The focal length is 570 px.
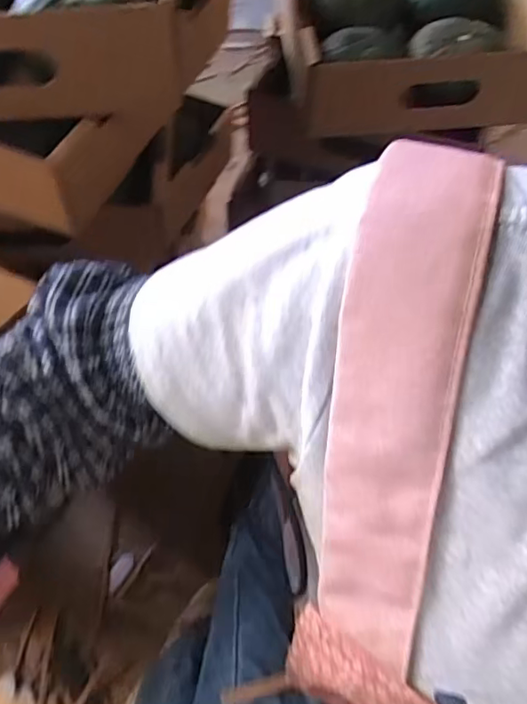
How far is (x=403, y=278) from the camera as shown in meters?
0.181

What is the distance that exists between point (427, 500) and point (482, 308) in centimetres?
7.5

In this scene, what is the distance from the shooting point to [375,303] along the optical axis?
18.6 centimetres

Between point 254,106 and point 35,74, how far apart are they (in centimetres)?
27.3

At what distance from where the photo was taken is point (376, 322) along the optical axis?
0.614 ft

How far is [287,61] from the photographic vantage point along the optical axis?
0.647m

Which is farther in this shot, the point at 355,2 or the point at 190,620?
the point at 190,620

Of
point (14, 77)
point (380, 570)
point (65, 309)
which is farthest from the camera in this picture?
point (14, 77)

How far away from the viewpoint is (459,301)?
17.7 centimetres

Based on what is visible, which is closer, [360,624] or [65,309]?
[360,624]

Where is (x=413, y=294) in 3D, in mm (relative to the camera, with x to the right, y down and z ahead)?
(47, -19, 181)

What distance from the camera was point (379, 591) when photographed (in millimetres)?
245

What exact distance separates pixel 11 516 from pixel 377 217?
228 mm

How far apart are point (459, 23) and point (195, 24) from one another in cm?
27.0

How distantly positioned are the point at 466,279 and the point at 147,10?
1.016 ft

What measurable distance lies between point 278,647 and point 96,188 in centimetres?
40.2

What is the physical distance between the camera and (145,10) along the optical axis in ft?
1.168

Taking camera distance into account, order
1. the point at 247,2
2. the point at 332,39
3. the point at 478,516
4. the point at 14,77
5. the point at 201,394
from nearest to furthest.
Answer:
1. the point at 478,516
2. the point at 201,394
3. the point at 14,77
4. the point at 332,39
5. the point at 247,2

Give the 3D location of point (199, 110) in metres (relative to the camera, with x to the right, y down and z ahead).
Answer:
(-0.083, -0.315, 0.704)

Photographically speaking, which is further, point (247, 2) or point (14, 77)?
point (247, 2)

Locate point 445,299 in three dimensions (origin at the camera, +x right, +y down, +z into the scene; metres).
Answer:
(0.057, -0.017, 0.178)

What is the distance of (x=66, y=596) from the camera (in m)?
0.739

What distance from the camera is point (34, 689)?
70.0 centimetres
